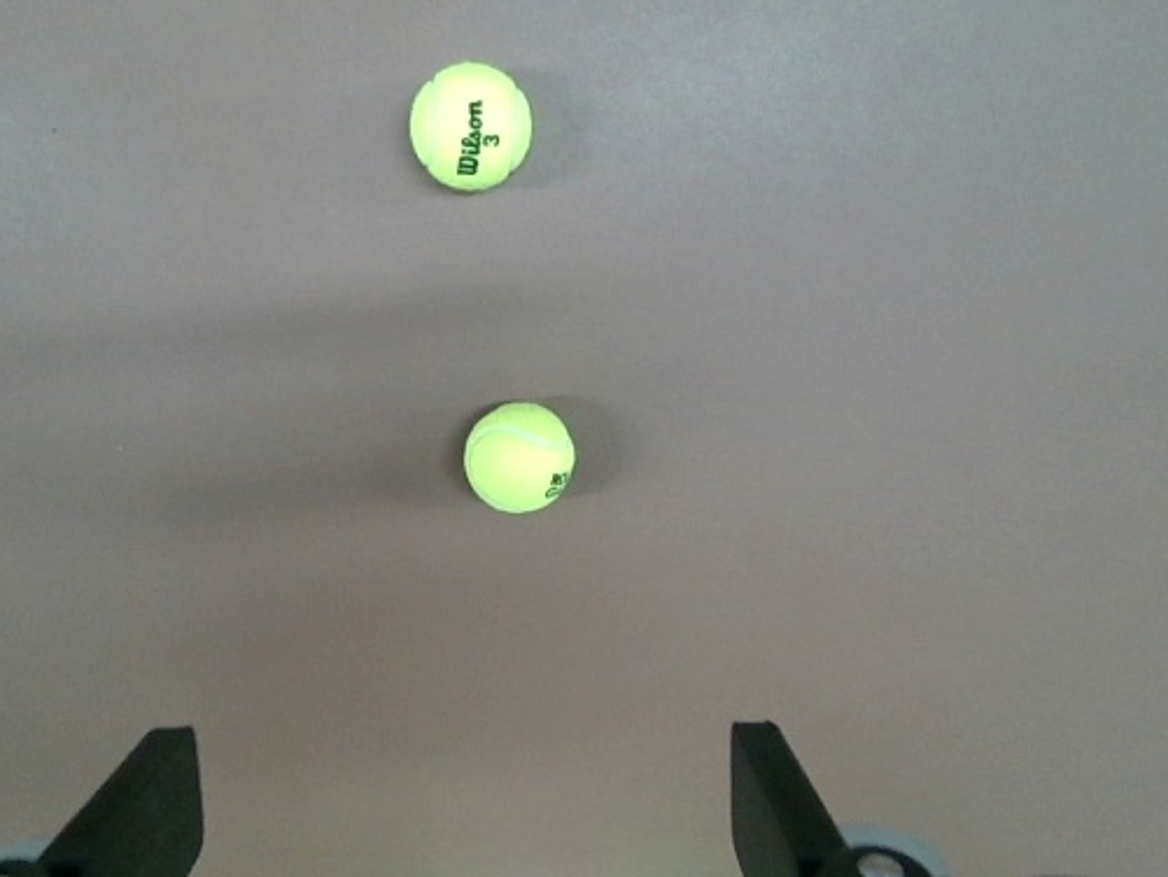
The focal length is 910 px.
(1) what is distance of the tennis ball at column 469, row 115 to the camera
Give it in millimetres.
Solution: 486
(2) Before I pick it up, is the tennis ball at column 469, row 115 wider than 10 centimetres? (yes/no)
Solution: no
